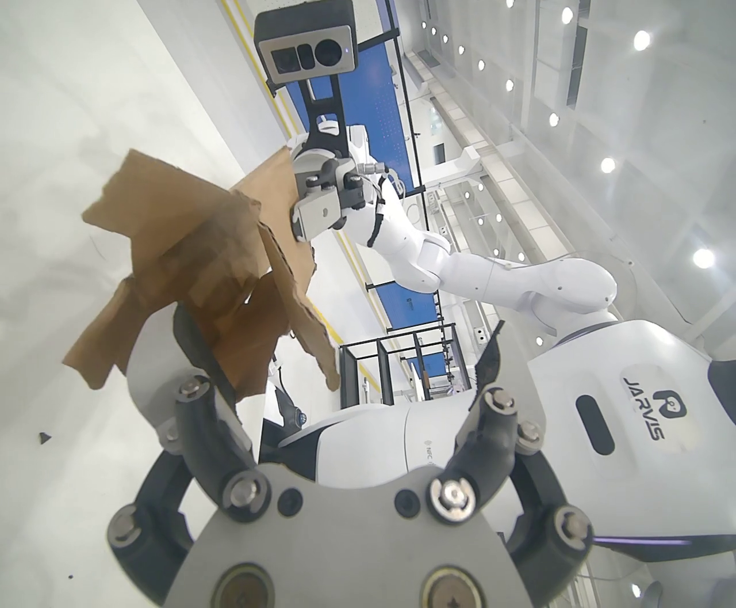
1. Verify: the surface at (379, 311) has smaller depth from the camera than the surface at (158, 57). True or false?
False.
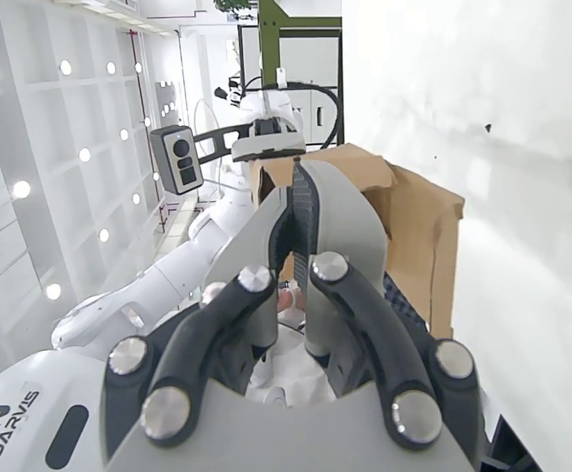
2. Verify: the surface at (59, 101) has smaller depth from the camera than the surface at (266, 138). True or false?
False.
